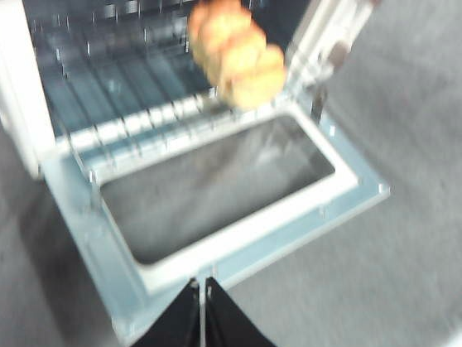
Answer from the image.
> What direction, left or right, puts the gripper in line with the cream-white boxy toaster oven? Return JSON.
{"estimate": "left"}
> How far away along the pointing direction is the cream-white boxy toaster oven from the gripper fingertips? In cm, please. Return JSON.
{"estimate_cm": 24.7}
